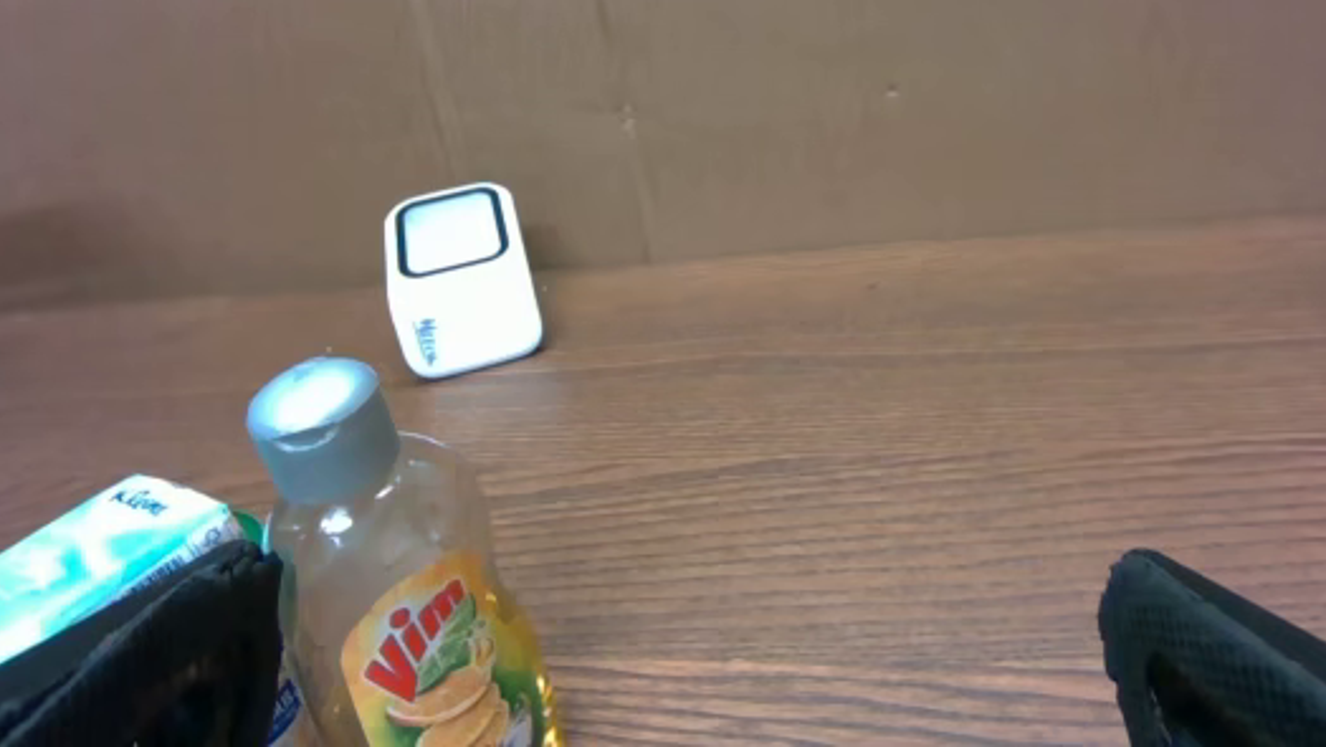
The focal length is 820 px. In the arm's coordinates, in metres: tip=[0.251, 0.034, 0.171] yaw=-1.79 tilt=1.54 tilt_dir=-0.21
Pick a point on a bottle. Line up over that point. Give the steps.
Bottle: at (418, 669)
Spot straight below the gripper: below the image
Gap right in the image ≈ -0.093 m
Gap up in the image ≈ 0.078 m
Image right, in the arm's axes = (cos(yaw), sin(yaw)) = (cos(-1.79), sin(-1.79)) = (-0.217, -0.976)
Image up, in the arm's axes = (-sin(yaw), cos(yaw)) = (0.976, -0.217)
Move = gap right * image right + gap up * image up = -0.093 * (-0.217, -0.976) + 0.078 * (0.976, -0.217) = (0.096, 0.074) m
Target = tip + move = (0.251, 0.034) + (0.096, 0.074) = (0.347, 0.108) m
Distance to move = sqrt(0.096^2 + 0.074^2) = 0.121 m
Lined up to begin with (within 0.02 m)? 0.121 >= 0.02, so no
